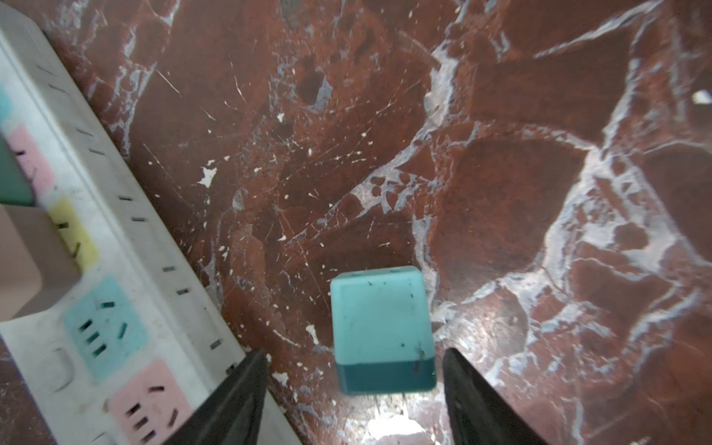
[request] For the cube-shaped teal plug seen at (381, 327), the stationary target, which direction must the diagonal white power strip seen at (154, 277) be moved horizontally in the image?
[reply] Right.
[request] Can you tell me if the cube-shaped teal plug seen at (381, 327) is too wide for a gripper that opens to 2 centimeters? Write 1 for yes and 0 for no.
[reply] 1
